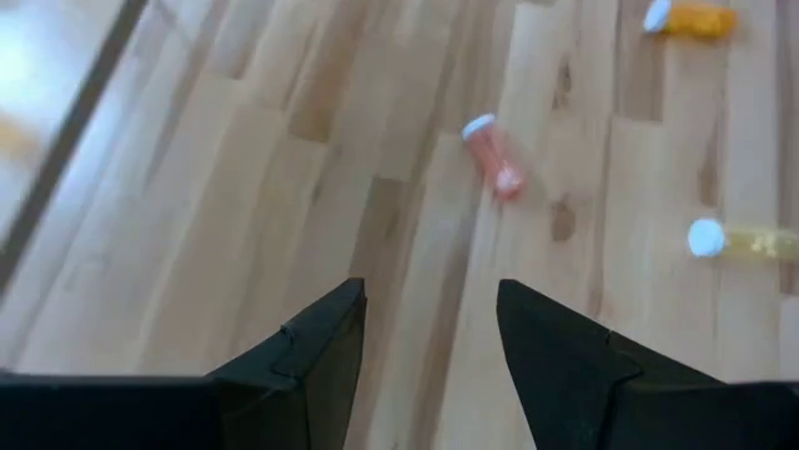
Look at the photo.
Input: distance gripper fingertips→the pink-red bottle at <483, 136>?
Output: 24.1 cm
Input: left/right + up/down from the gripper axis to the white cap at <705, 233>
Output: right by 20.6 cm, down by 4.5 cm
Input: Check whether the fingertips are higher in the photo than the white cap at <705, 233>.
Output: no
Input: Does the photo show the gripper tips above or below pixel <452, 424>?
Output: above
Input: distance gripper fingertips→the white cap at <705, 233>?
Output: 27.3 cm
